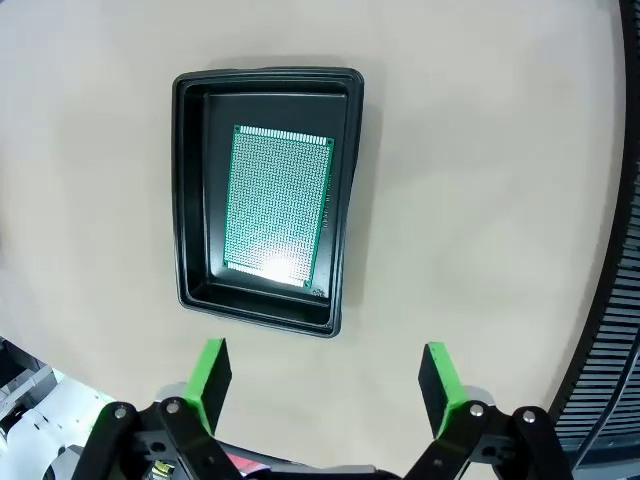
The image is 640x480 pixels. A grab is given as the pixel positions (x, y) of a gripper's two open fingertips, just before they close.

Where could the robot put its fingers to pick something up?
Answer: [[169, 181], [221, 190]]

